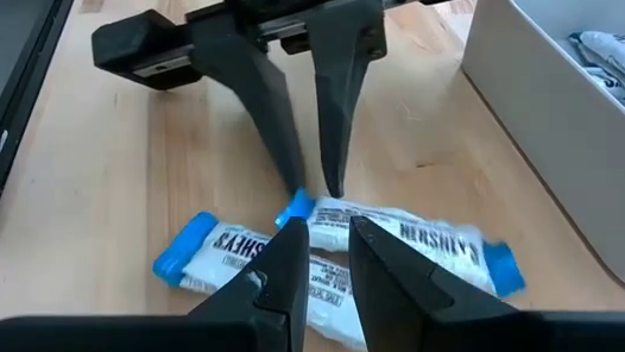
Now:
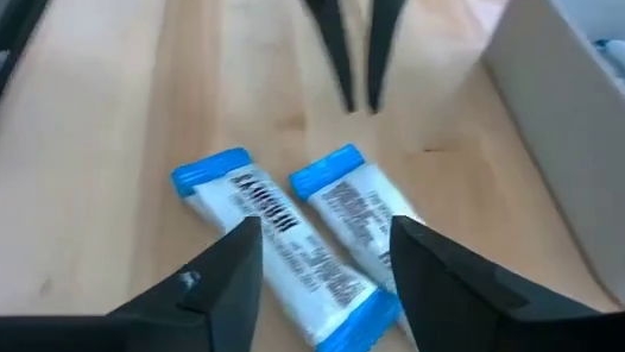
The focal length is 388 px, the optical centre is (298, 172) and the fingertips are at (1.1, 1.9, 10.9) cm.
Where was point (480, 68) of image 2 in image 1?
[461, 77]
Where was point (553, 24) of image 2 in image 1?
[520, 29]
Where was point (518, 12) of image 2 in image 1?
[486, 23]
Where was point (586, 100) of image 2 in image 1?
[562, 96]
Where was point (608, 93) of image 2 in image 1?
[582, 87]
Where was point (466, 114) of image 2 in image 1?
[454, 123]
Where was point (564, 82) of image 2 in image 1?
[540, 81]
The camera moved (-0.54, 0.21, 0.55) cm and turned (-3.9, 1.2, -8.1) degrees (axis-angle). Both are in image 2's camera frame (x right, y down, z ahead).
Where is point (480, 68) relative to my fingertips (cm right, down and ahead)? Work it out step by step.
Match in image 1: (461, 77)
Lens distortion: small, but there's too little parallax to triangulate reliably
Depth by eye ≈ 23.3 cm
Right of the camera = (x - centre x) × depth / focal length = (480 - 298) × 23.3 / 388 = 10.9 cm
Down from the camera = (y - centre y) × depth / focal length = (68 - 172) × 23.3 / 388 = -6.2 cm
From the fingertips = (right, down, depth) - fingertips = (10.9, -6.2, 23.3) - (1.1, 1.9, 10.9) = (9.8, -8.1, 12.4) cm
If I closed now, would that point be between the fingertips? no
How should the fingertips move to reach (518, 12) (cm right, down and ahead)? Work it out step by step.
Match in image 1: (486, 23)
Lens distortion: small
Corrected for the turn = (486, 23) rotated by (3.9, -1.2, 8.1) degrees = (502, 22)
Parallax in x = 502 - 518 = -16 px
Pixels from centre = 502 - 298 = 204 px
Depth = (focal length × move right - pixels from centre × move ahead) / parallax = (388 × (-0.54) - 204 × 0.55) / (-16) = (-209.52 - 112.2) / (-16) = -321.72 / (-16) = 20.1 cm
Right of the camera ≈ 11.5 cm
Down from the camera ≈ -8.4 cm
From the fingertips = (right, down, depth) - fingertips = (11.5, -8.4, 20.1) - (1.1, 1.9, 10.9) = (10.4, -10.3, 9.2) cm
If I closed now, would that point be between the fingertips? no
